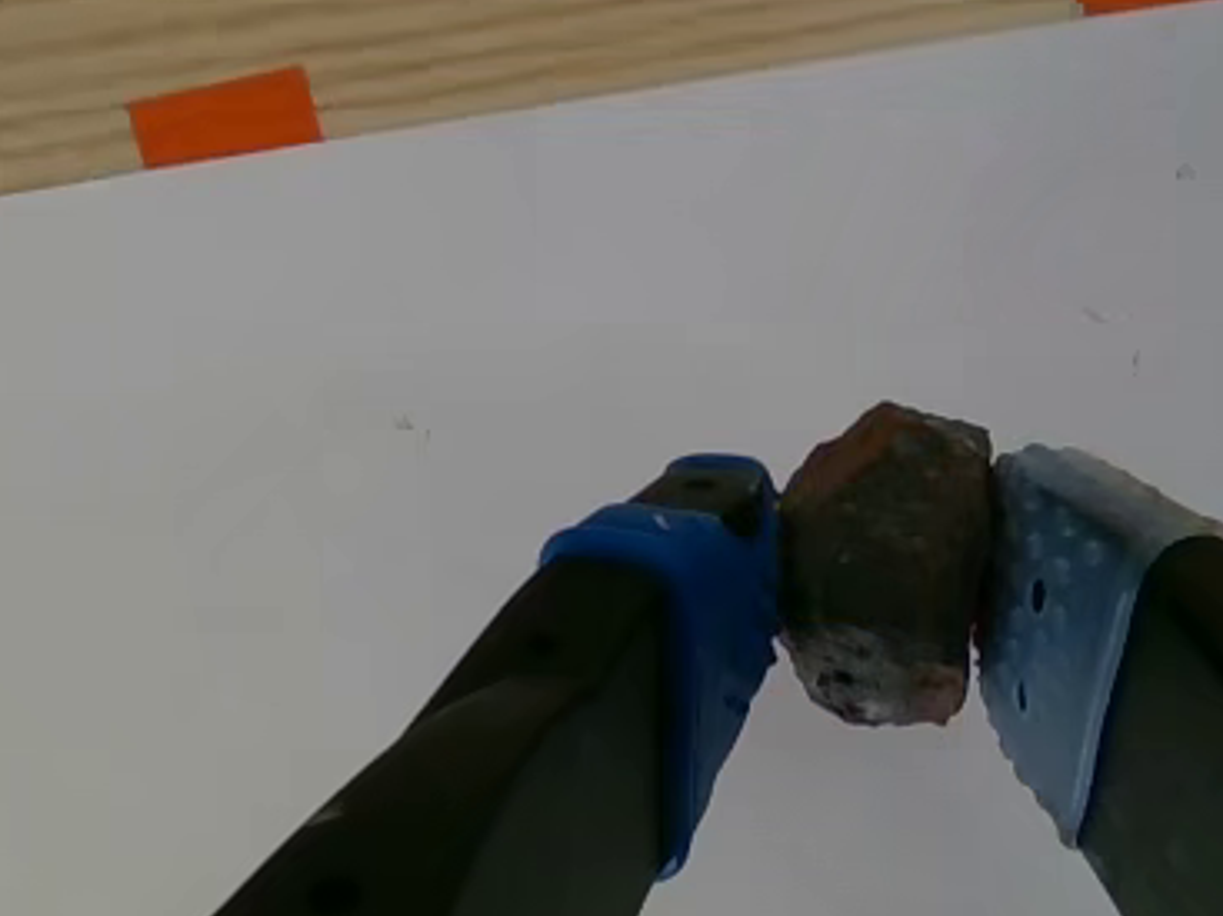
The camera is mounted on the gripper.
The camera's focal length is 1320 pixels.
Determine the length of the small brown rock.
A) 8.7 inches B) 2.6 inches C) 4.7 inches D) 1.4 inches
D) 1.4 inches
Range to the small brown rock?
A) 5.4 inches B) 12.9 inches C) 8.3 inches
A) 5.4 inches
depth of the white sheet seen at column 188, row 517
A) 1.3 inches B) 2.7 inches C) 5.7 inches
C) 5.7 inches
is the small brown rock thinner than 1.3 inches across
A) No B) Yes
B) Yes
